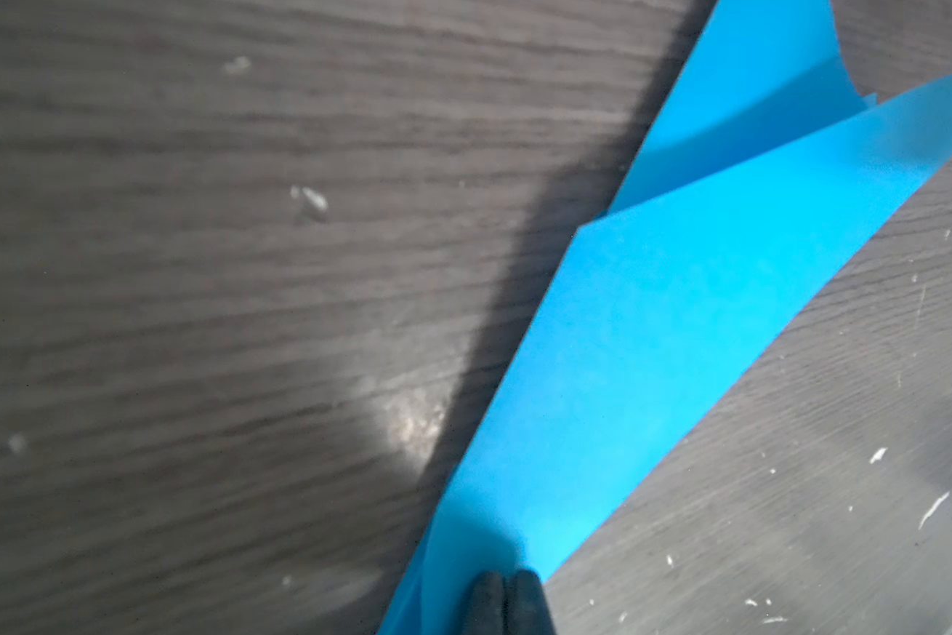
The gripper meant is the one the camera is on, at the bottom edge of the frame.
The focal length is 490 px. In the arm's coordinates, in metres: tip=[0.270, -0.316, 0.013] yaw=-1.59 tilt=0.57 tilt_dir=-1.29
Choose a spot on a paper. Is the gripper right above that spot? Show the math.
Paper: pixel (679, 315)
Spot straight below the gripper: (486, 591)
Error right in the picture ≈ 0.038 m
Error up in the picture ≈ 0.051 m
Picture right, in the arm's axes = (cos(yaw), sin(yaw)) = (cos(-1.59), sin(-1.59)) = (-0.019, -1.000)
Picture up, in the arm's axes = (-sin(yaw), cos(yaw)) = (1.000, -0.019)
Move = error right × picture right + error up × picture up = 0.038 × (-0.019, -1.000) + 0.051 × (1.000, -0.019) = (0.050, -0.039) m
New position = tip + move = (0.270, -0.316) + (0.050, -0.039) = (0.320, -0.355) m
Length of the move = √(0.050² + (-0.039)²) = 0.063 m
Lined up (within 0.02 m)? 0.063 ≥ 0.02, so no
